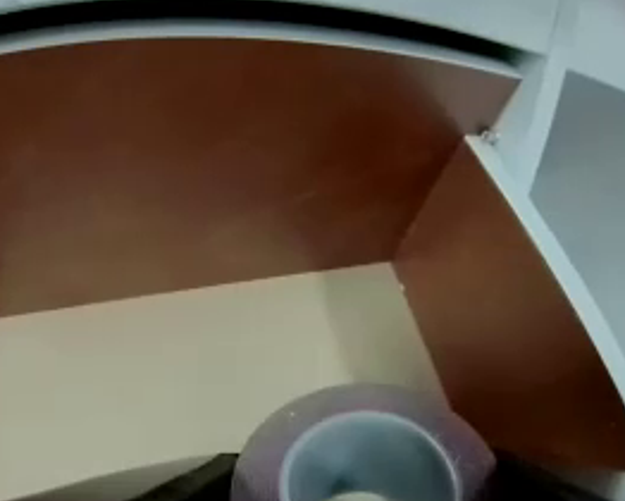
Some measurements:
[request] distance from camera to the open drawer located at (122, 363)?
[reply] around 14.7 centimetres
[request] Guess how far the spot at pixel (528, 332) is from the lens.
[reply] around 11.2 centimetres
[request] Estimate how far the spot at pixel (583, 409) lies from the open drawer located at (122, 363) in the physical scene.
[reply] around 17.8 centimetres
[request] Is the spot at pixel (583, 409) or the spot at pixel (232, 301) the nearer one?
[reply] the spot at pixel (583, 409)
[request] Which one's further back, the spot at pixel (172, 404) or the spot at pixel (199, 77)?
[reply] the spot at pixel (172, 404)
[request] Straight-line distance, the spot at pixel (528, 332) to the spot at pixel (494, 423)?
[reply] around 4.7 centimetres
